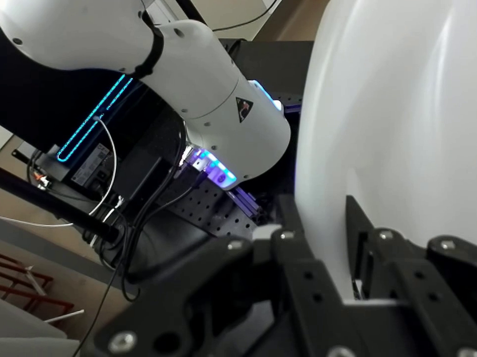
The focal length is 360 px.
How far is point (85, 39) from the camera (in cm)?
37.7
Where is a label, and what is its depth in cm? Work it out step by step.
Position in the image: (94, 160)
Opposite edges: (76, 183), (104, 146)
Apparent size = sqrt((104 - 76)**2 + (183 - 146)**2) = 46 px
Real size ~ 9.9 cm
Depth = focal length * real size / apparent size = 360 * 9.9 / 46 = 77.5 cm
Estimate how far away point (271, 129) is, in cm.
55.5
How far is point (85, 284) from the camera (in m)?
1.837
